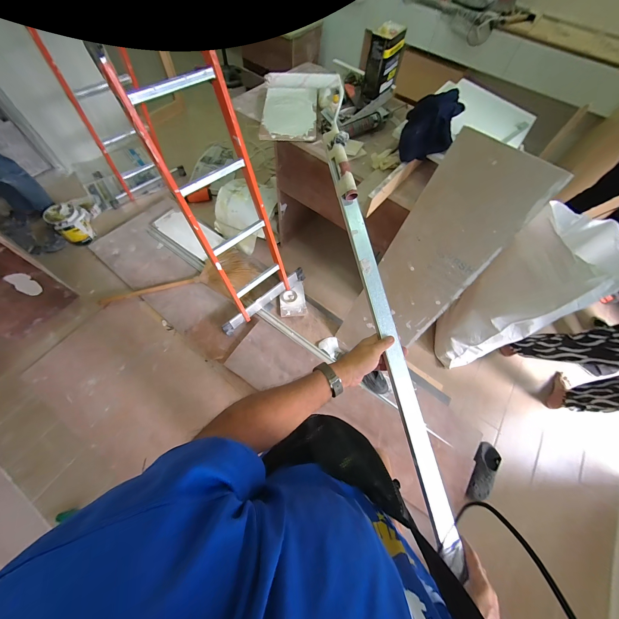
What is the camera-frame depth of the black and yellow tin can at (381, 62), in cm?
107.7
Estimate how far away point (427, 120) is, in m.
0.793
